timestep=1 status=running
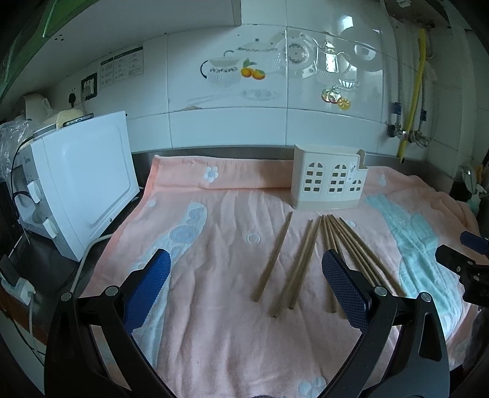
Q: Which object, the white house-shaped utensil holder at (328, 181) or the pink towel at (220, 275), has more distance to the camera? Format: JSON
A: {"answer": "white house-shaped utensil holder"}
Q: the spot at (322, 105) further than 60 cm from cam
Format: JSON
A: {"answer": false}
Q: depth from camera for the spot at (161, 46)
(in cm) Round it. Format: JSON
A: {"answer_cm": 36}
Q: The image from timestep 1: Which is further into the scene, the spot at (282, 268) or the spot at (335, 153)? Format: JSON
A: {"answer": "spot at (335, 153)"}
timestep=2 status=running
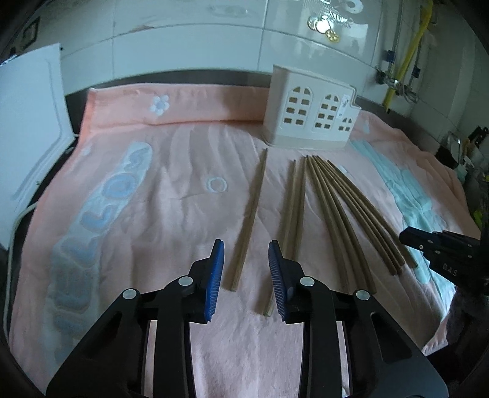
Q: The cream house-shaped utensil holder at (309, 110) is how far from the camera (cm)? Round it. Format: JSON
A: {"answer_cm": 28}
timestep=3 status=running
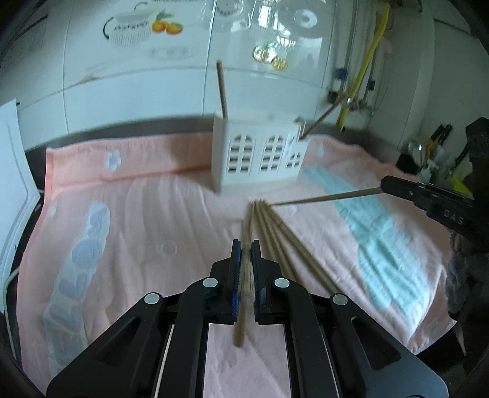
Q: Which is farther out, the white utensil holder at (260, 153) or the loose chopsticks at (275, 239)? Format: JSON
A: {"answer": "white utensil holder"}
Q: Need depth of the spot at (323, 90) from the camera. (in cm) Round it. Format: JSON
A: {"answer_cm": 46}
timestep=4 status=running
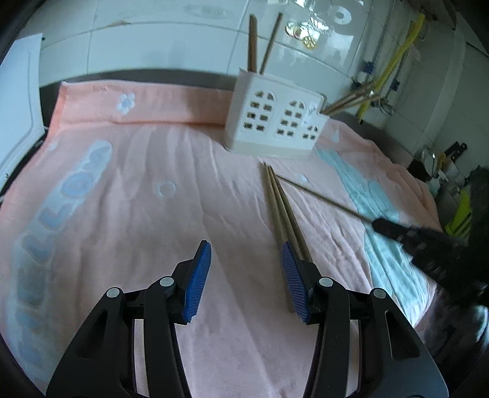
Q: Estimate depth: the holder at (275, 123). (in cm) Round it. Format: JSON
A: {"answer_cm": 30}
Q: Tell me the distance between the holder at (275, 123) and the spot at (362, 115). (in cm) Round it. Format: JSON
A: {"answer_cm": 42}
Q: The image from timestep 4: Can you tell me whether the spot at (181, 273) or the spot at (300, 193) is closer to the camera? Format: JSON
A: {"answer": "spot at (181, 273)"}
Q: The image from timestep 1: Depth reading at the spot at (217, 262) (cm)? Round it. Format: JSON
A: {"answer_cm": 29}
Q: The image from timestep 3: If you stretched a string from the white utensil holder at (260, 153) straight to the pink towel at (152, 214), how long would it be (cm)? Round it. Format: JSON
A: {"answer_cm": 21}
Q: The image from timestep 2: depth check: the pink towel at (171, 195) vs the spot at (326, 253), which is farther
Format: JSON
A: {"answer": "pink towel at (171, 195)"}
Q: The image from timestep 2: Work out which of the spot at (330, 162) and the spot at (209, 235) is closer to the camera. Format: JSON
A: {"answer": "spot at (209, 235)"}
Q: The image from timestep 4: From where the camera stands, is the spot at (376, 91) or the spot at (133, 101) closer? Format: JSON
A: {"answer": "spot at (133, 101)"}
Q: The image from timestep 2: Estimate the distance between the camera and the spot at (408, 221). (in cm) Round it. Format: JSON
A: {"answer_cm": 23}
